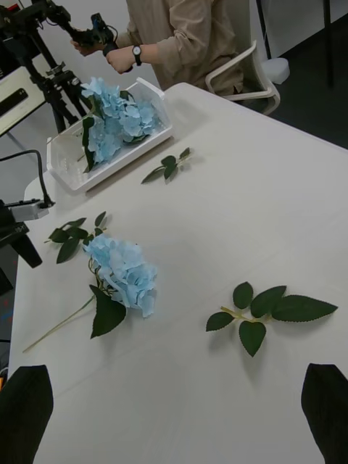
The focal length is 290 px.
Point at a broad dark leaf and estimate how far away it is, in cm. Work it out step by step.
Pixel: (251, 337)
Edge pixels: (240, 338), (263, 338)
Span in the image = 263 - 240 = 23 px
True span ≈ 2.7 cm
Depth = focal length · true span / span in the image = 290 · 2.7 / 23 = 34.0 cm
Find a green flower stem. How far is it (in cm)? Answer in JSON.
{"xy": [86, 303], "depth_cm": 53.5}
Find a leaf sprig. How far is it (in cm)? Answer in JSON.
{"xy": [268, 305], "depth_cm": 37.0}
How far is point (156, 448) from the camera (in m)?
0.331
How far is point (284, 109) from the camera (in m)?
2.022
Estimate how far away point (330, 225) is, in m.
0.415
